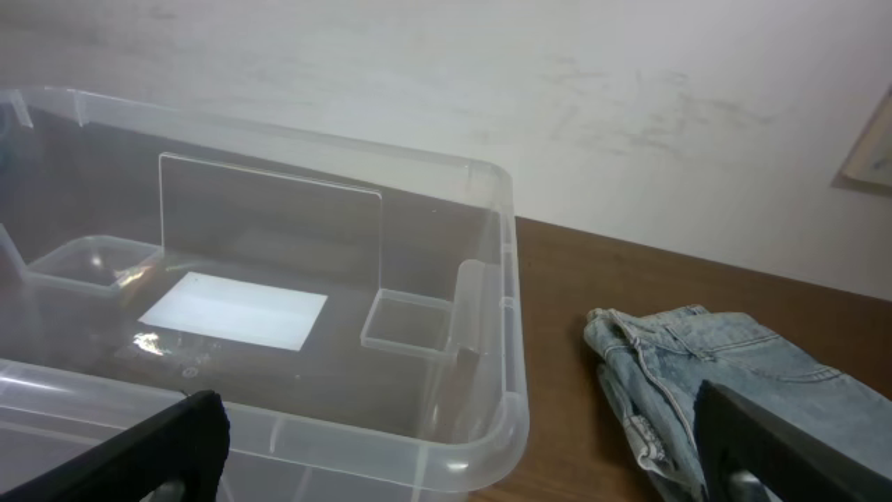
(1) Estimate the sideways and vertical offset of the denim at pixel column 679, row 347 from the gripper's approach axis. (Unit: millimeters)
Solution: 187 right, then 149 down
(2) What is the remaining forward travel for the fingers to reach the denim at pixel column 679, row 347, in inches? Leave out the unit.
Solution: 8.8
